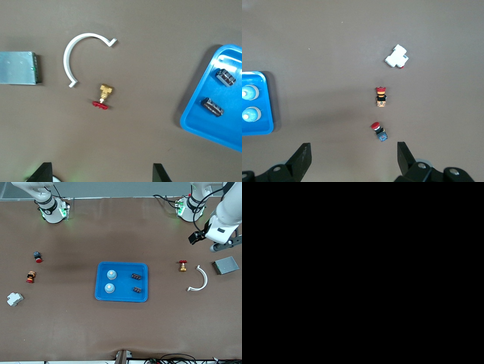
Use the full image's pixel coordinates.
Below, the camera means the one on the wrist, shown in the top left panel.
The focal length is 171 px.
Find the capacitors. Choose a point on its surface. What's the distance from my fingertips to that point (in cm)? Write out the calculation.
Where the fingertips would meet: at (102, 172), depth: about 16.4 cm
Capacitors: at (213, 107), depth: about 48.8 cm
Ahead = object depth - fingertip depth = 48.8 - 16.4 = 32.4 cm
Right of the fingertips: about 30.0 cm
Down from the fingertips: about -6.3 cm
Total distance = sqrt(ahead^2 + right^2 + down^2) = sqrt(32.4^2 + 30.0^2 + (-6.3)^2) = 44.6 cm
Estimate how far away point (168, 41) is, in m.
0.482
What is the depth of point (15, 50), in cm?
54.4
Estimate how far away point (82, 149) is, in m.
0.616
